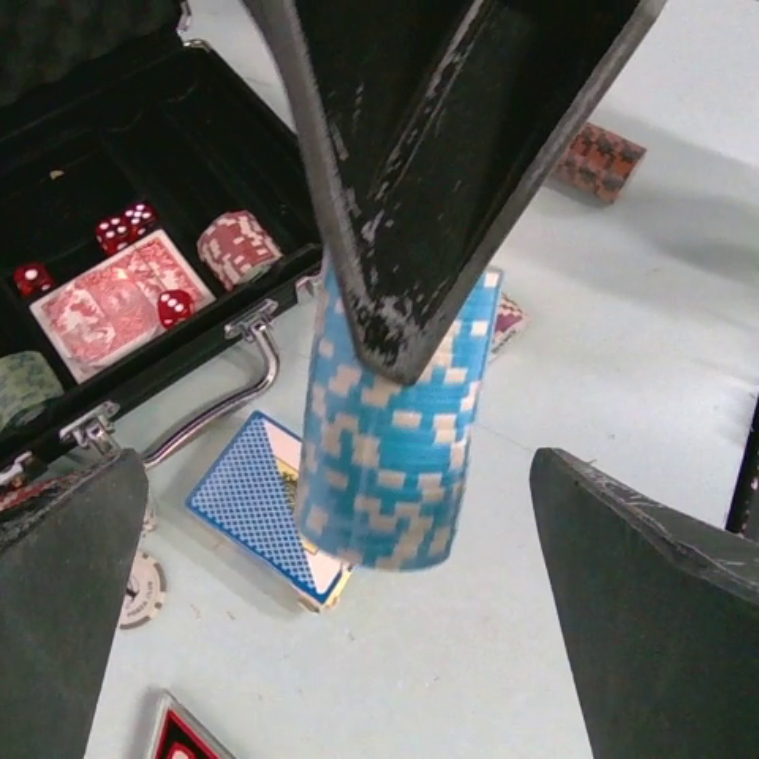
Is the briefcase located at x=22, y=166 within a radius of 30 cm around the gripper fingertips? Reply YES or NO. NO.
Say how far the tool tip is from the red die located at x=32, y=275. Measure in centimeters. 32.2
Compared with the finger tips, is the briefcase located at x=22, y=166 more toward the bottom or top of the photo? Top.
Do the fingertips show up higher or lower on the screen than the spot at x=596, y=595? Higher.
